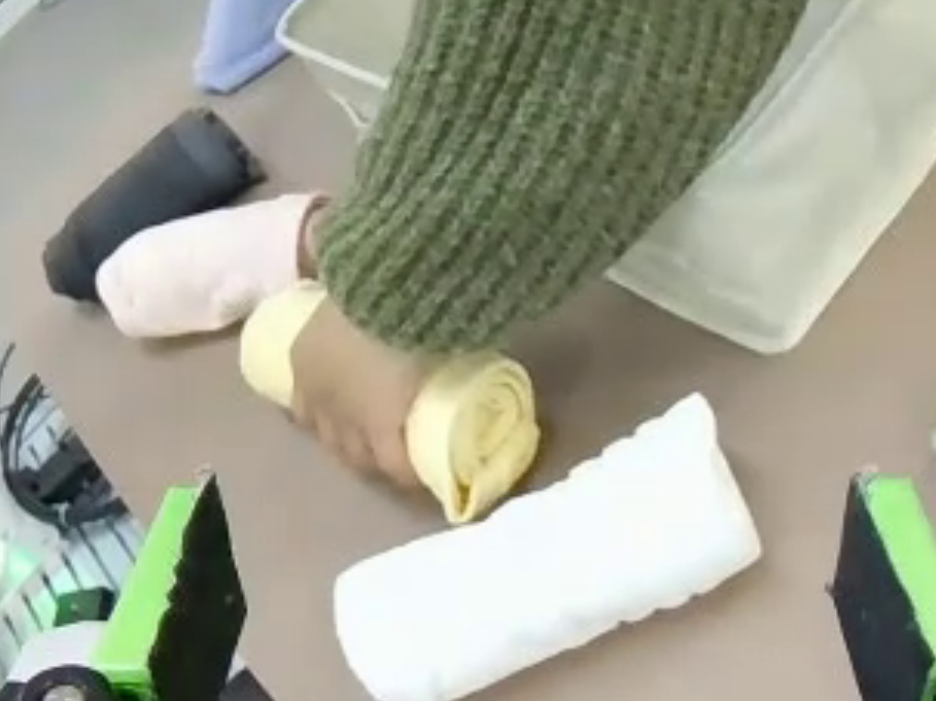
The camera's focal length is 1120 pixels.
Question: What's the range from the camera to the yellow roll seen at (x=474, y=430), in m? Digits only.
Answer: 0.590

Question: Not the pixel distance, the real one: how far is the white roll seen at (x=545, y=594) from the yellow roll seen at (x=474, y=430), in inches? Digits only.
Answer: 4.4

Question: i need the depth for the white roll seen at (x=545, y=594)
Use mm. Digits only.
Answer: 503

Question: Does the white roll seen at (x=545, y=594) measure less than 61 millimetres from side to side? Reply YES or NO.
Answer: NO

